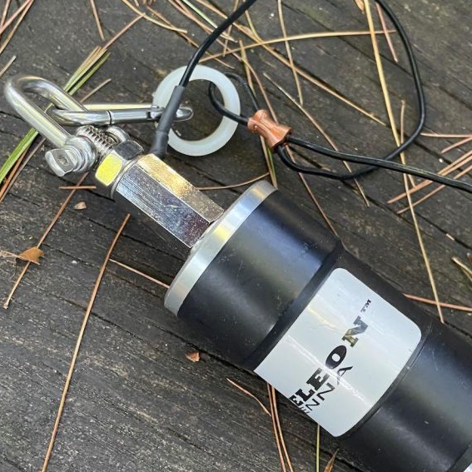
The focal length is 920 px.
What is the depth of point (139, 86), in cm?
22.7
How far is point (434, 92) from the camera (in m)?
0.233
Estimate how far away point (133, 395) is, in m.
0.215
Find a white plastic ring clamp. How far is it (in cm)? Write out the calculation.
Pixel: (224, 124)
Endpoints: (195, 67), (212, 152)
Apparent span = sqrt((212 - 195)^2 + (152 - 67)^2) = 87 px
True span ≈ 2.1 cm
Depth = focal length * true span / apparent span = 920 * 2.1 / 87 = 22.2 cm
